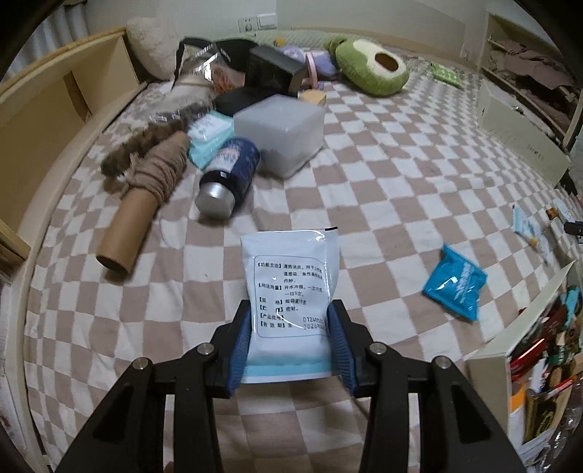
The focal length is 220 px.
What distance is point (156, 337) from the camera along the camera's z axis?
0.153m

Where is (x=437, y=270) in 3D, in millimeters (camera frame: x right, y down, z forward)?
(142, 20, 179)

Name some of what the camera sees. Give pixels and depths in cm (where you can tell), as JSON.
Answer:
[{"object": "open white box", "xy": [488, 360]}, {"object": "avocado plush", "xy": [368, 69], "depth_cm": 34.0}, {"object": "dark blue bottle", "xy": [230, 175], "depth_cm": 20.7}, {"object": "blue packet", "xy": [456, 287], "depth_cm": 16.3}, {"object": "white sachet", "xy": [290, 262], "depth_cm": 13.2}, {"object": "translucent tub", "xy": [281, 135], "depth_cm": 21.9}]

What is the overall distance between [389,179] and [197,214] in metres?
0.235

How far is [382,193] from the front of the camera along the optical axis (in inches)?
9.64

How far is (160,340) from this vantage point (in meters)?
0.153

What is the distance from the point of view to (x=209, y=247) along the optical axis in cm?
20.5

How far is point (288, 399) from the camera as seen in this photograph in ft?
0.437

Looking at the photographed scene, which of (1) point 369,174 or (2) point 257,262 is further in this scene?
(1) point 369,174

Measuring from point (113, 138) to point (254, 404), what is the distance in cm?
54.4

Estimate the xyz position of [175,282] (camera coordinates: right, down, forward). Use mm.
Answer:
(-103, 30, 182)

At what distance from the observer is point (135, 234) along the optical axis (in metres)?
0.186

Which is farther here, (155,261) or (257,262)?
(155,261)

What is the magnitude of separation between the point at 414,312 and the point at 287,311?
0.405 ft

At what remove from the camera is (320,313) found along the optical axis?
4.63 inches

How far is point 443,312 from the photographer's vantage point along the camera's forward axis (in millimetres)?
164

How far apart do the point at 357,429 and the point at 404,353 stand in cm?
7.1

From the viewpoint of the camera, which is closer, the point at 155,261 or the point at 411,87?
the point at 155,261
